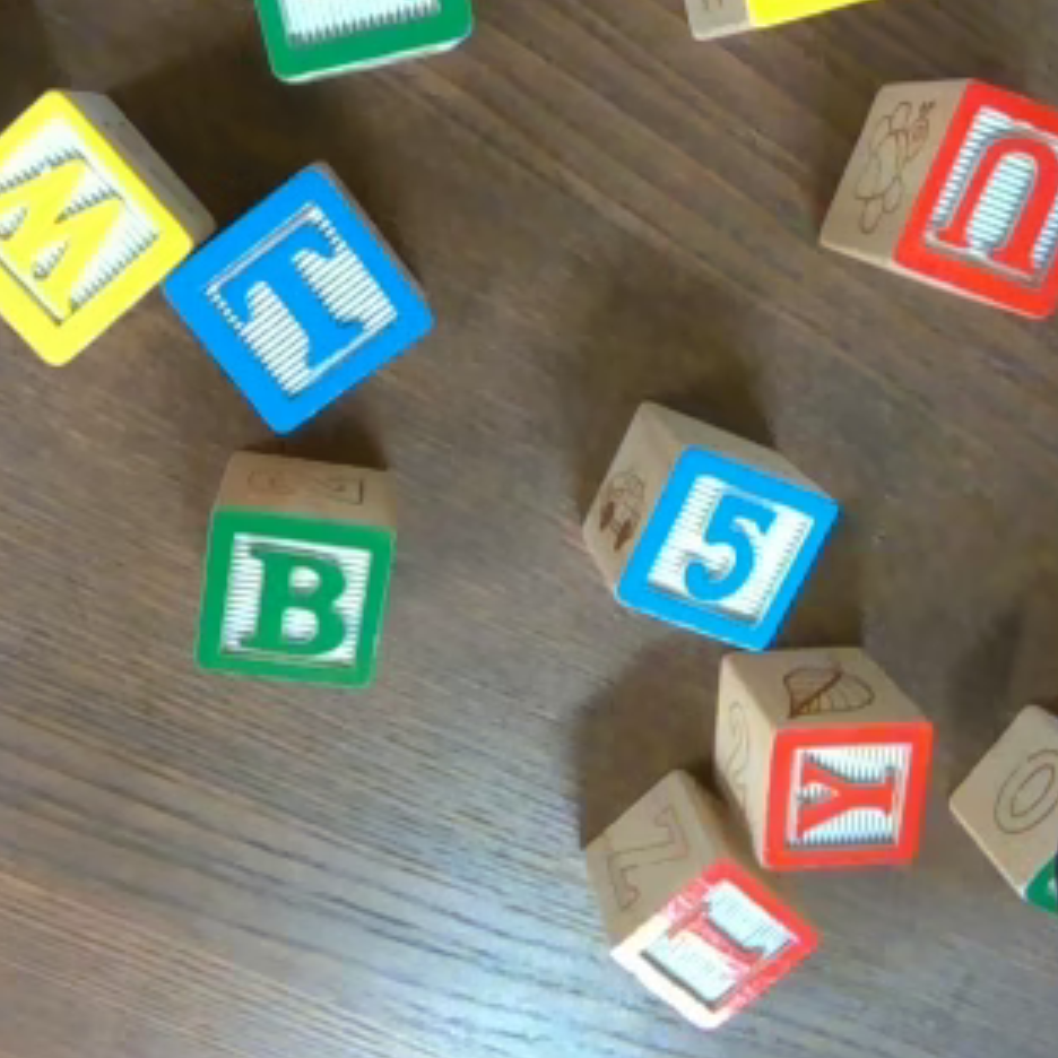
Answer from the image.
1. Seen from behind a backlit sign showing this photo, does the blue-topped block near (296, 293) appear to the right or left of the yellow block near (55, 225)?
left
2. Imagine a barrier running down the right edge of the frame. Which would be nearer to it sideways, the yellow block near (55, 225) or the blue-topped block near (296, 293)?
the blue-topped block
